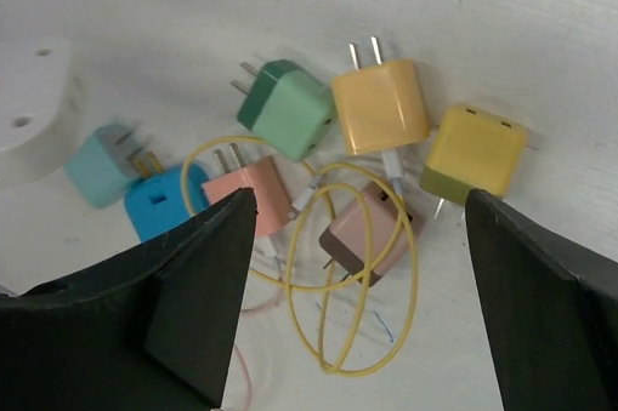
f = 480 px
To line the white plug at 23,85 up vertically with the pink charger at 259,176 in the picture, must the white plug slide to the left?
no
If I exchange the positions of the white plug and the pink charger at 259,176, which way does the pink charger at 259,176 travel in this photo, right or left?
left
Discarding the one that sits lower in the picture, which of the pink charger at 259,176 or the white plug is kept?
the white plug
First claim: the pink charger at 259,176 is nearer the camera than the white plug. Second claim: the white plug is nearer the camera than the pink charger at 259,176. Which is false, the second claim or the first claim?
the first claim
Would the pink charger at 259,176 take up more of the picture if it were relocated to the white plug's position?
yes
